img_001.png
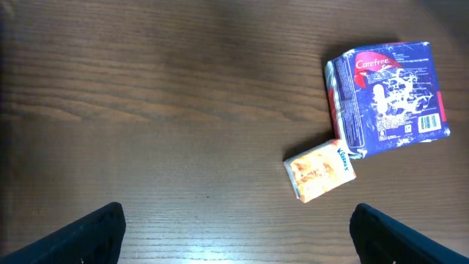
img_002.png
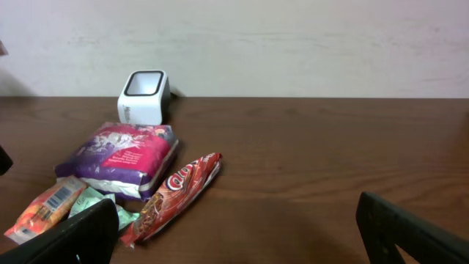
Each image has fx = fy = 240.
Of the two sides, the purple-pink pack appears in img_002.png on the left.
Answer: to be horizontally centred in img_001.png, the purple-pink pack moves left.
